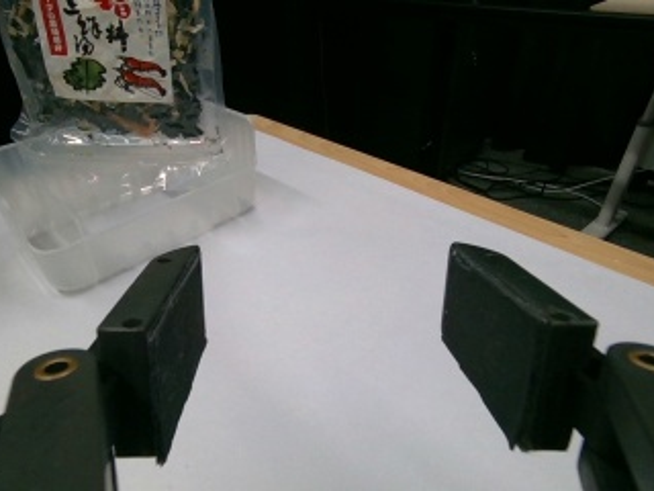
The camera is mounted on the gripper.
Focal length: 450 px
Question: Which one is closer up, the point at column 577, row 199 or the bag at column 111, row 72?
Answer: bag at column 111, row 72

Question: Does the point at column 393, row 430 appear deeper in the image than the point at column 505, row 179?
Answer: No.

Question: Say the depth of the point at column 473, row 412. Use metres. Round it.
Answer: 0.28

Question: What is the depth value of the point at column 638, row 21? Use metres. Round it.
Answer: 0.89

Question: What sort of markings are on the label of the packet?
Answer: The pale label has East Asian characters in black and red, along with pictures of a green leafy item and some reddish ones.

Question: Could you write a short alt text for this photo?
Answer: A robot gripper's open black jaws above a white tabletop, with a packet of dried food in a clear plastic bin at the upper left.

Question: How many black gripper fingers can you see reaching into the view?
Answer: Two

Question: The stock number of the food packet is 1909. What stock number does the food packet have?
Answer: 1909

